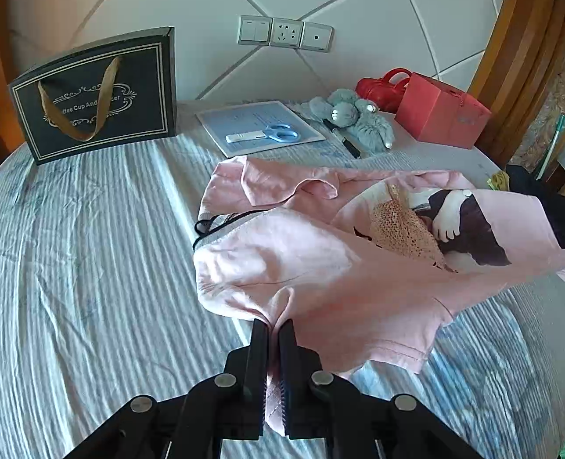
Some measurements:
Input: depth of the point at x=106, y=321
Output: About 21.3 cm from the camera.
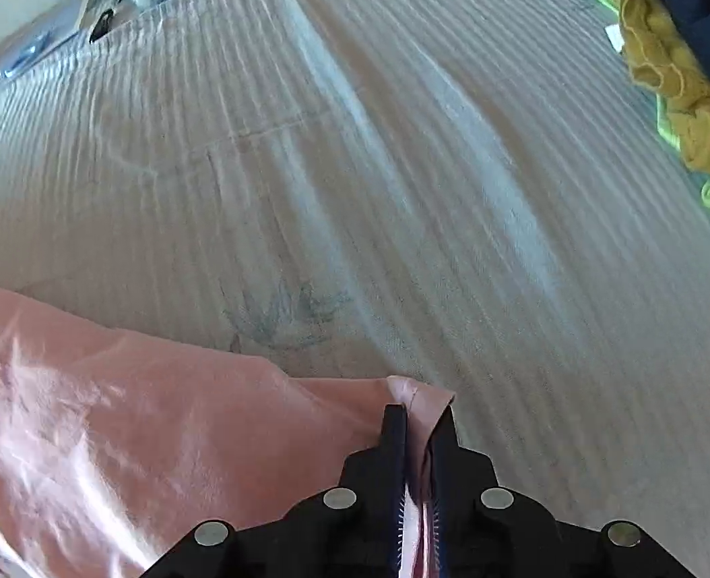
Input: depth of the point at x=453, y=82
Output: About 18.8 cm from the camera.
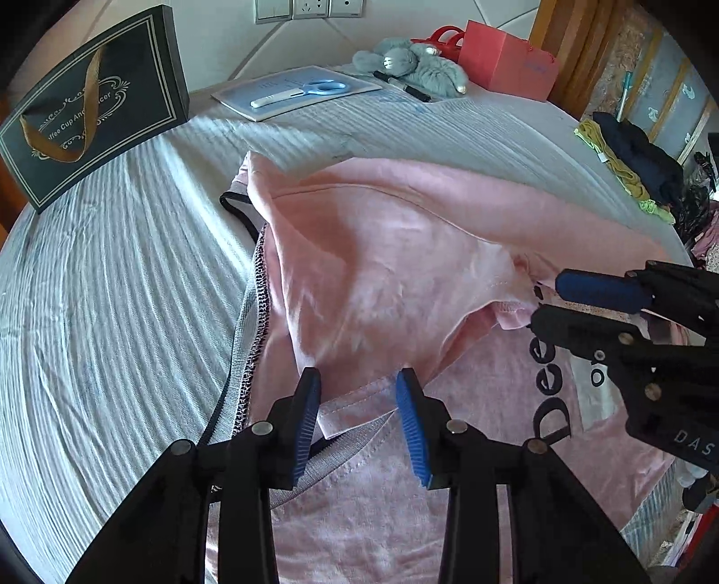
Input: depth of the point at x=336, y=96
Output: About 26.6 cm from the camera.
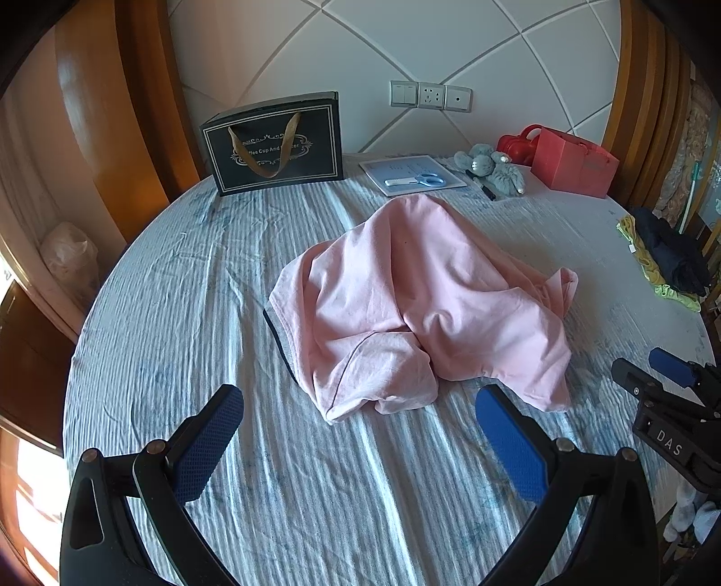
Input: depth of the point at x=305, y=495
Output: About 21.3 cm from the camera.
